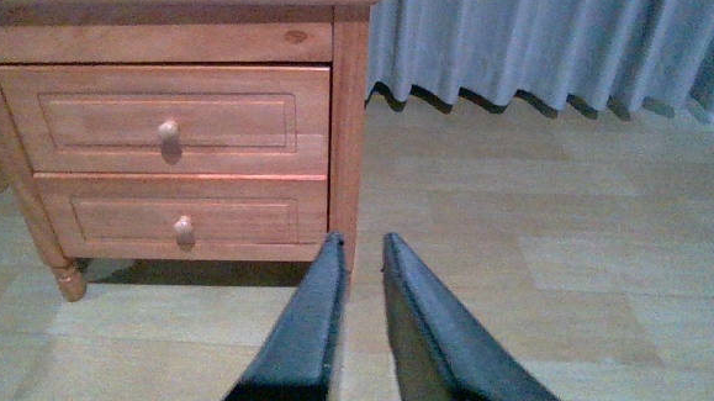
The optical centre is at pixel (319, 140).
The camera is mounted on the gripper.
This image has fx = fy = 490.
<question>camera frame is x right, y forward, z up. where is the round knob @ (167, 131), in inches?</question>
<answer>(-7.2, 23.1, 0.4)</answer>
